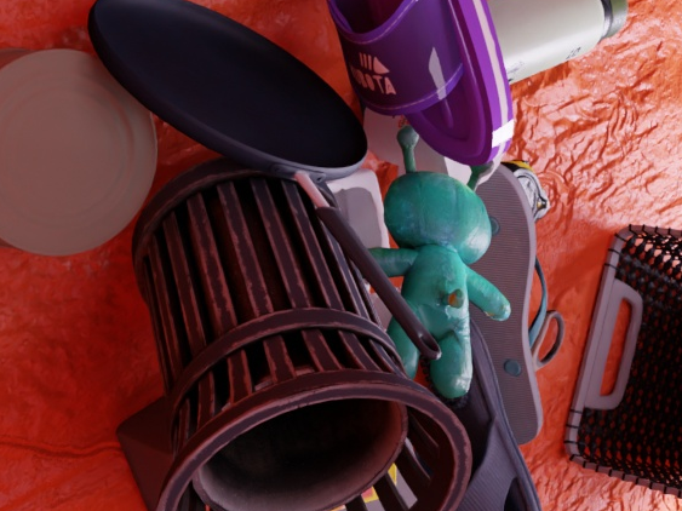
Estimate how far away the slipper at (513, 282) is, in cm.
97.2
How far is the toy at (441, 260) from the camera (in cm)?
77.9
